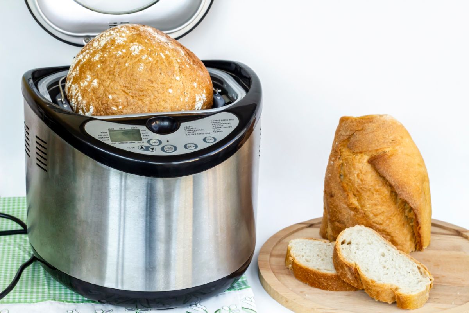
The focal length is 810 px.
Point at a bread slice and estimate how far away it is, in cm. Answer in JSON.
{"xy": [314, 264], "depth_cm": 107.8}
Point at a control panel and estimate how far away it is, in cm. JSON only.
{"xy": [164, 141], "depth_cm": 89.4}
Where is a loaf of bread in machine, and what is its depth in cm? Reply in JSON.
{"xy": [136, 74], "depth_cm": 95.4}
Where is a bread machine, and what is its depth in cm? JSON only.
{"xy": [144, 192], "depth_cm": 88.9}
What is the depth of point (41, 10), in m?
1.18
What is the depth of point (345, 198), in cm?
112.9
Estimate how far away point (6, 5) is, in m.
1.21
